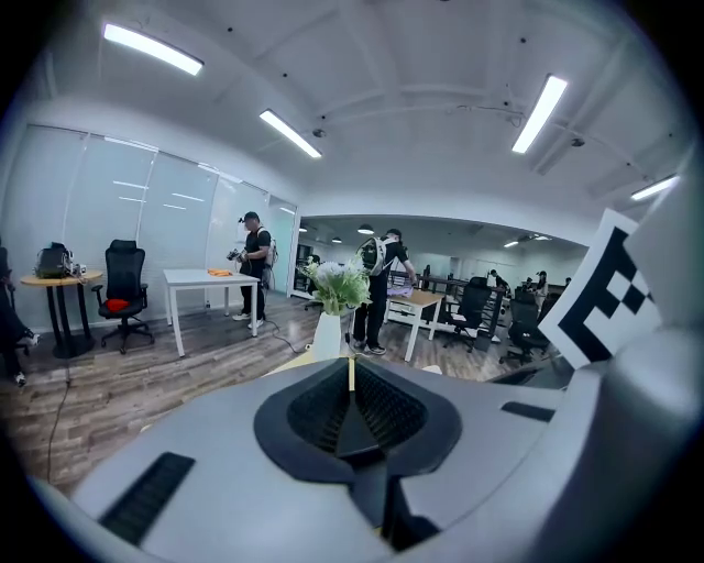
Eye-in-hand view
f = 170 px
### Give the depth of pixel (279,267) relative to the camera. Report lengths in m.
3.7

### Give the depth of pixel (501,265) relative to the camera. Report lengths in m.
3.8

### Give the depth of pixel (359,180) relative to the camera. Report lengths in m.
3.3

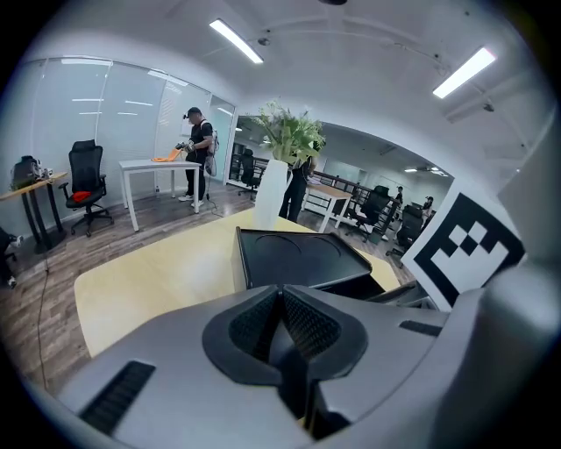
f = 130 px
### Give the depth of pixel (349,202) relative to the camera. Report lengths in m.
2.5

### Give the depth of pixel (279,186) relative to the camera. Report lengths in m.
0.3

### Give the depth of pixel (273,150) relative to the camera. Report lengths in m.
0.3

